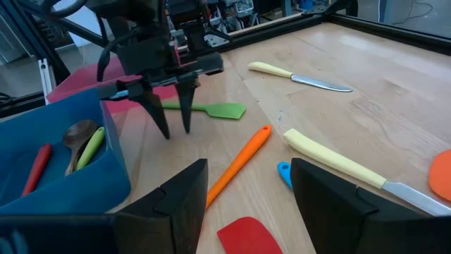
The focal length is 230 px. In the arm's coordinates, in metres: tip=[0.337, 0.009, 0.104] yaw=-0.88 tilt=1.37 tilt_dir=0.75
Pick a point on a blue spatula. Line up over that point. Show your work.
Blue spatula: pixel (283, 173)
Where the gripper would land: below the image
Gap right in the image ≈ 0.022 m
Gap up in the image ≈ 0.089 m
Image right, in the arm's axes = (cos(yaw), sin(yaw)) = (cos(-0.88), sin(-0.88)) = (0.637, -0.771)
Image up, in the arm's axes = (-sin(yaw), cos(yaw)) = (0.771, 0.637)
Move = gap right * image right + gap up * image up = 0.022 * (0.637, -0.771) + 0.089 * (0.771, 0.637) = (0.083, 0.040) m
Target = tip + move = (0.337, 0.009) + (0.083, 0.040) = (0.420, 0.049) m
Length of the move = sqrt(0.083^2 + 0.040^2) = 0.092 m
Lined up to begin with (within 0.02 m)? 0.092 >= 0.02, so no
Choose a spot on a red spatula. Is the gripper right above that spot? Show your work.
Red spatula: pixel (246, 236)
Where the gripper would land: below the image
Gap right in the image ≈ -0.021 m
Gap up in the image ≈ 0.031 m
Image right, in the arm's axes = (cos(yaw), sin(yaw)) = (cos(-0.88), sin(-0.88)) = (0.637, -0.771)
Image up, in the arm's axes = (-sin(yaw), cos(yaw)) = (0.771, 0.637)
Move = gap right * image right + gap up * image up = -0.021 * (0.637, -0.771) + 0.031 * (0.771, 0.637) = (0.011, 0.036) m
Target = tip + move = (0.337, 0.009) + (0.011, 0.036) = (0.348, 0.045) m
Length of the move = sqrt(0.011^2 + 0.036^2) = 0.038 m
Lined up (within 0.02 m)? 0.038 >= 0.02, so no
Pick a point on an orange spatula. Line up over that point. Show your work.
Orange spatula: pixel (239, 159)
Where the gripper would land: below the image
Gap right in the image ≈ -0.021 m
Gap up in the image ≈ 0.120 m
Image right, in the arm's axes = (cos(yaw), sin(yaw)) = (cos(-0.88), sin(-0.88)) = (0.637, -0.771)
Image up, in the arm's axes = (-sin(yaw), cos(yaw)) = (0.771, 0.637)
Move = gap right * image right + gap up * image up = -0.021 * (0.637, -0.771) + 0.120 * (0.771, 0.637) = (0.079, 0.093) m
Target = tip + move = (0.337, 0.009) + (0.079, 0.093) = (0.416, 0.102) m
Length of the move = sqrt(0.079^2 + 0.093^2) = 0.122 m
Lined up to begin with (within 0.02 m)? 0.122 >= 0.02, so no
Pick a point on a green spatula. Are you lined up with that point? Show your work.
Green spatula: pixel (211, 110)
Where the gripper would land: below the image
Gap right in the image ≈ -0.063 m
Gap up in the image ≈ 0.250 m
Image right, in the arm's axes = (cos(yaw), sin(yaw)) = (cos(-0.88), sin(-0.88)) = (0.637, -0.771)
Image up, in the arm's axes = (-sin(yaw), cos(yaw)) = (0.771, 0.637)
Move = gap right * image right + gap up * image up = -0.063 * (0.637, -0.771) + 0.250 * (0.771, 0.637) = (0.153, 0.208) m
Target = tip + move = (0.337, 0.009) + (0.153, 0.208) = (0.490, 0.217) m
Length of the move = sqrt(0.153^2 + 0.208^2) = 0.258 m
Lined up (within 0.02 m)? 0.258 >= 0.02, so no
